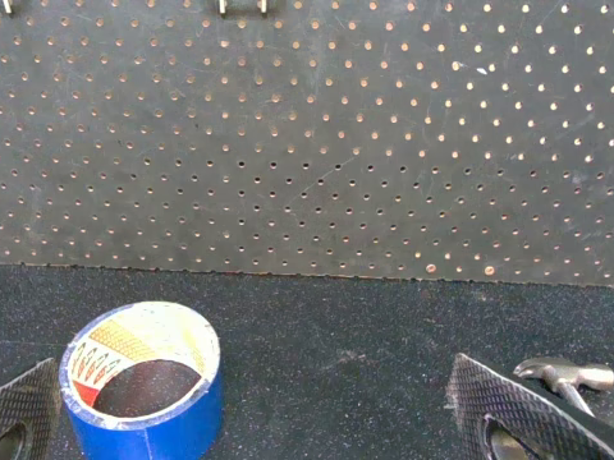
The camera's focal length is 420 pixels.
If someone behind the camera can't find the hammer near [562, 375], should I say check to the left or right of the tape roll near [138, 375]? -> Right
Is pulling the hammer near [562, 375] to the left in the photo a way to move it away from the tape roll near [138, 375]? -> No
